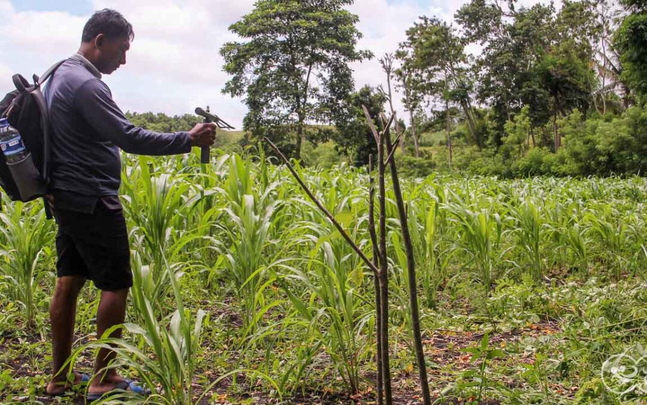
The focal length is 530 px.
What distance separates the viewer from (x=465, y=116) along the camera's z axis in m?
30.8

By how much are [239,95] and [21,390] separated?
23.9 m

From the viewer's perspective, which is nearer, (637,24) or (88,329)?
(88,329)

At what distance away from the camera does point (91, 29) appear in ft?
6.96

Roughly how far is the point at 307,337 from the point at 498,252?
2239mm

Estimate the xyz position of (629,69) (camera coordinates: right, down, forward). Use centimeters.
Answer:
(887, -385, 1529)

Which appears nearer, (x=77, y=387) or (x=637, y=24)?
(x=77, y=387)

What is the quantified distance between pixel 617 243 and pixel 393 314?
2.22 m

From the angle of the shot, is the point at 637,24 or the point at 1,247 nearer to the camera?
the point at 1,247

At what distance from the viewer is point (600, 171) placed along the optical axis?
670 inches

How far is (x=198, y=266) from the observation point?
2.52m

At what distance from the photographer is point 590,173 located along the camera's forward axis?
17.4 m

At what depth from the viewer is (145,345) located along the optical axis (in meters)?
2.41

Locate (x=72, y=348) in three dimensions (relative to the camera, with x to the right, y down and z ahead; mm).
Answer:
(-1205, 703, 2537)

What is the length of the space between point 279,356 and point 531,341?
108 centimetres

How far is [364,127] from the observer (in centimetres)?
2508

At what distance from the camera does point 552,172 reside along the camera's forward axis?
19312 millimetres

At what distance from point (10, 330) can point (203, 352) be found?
1.11 metres

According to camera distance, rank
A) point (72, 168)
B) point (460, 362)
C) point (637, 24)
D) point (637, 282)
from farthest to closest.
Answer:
point (637, 24) > point (637, 282) > point (460, 362) > point (72, 168)

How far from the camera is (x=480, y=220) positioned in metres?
3.47

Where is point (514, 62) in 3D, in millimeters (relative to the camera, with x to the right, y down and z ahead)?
(10036, -7373, 27766)

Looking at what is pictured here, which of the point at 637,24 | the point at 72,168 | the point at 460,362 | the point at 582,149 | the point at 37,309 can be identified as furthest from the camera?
the point at 582,149

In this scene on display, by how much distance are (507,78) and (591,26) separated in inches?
201
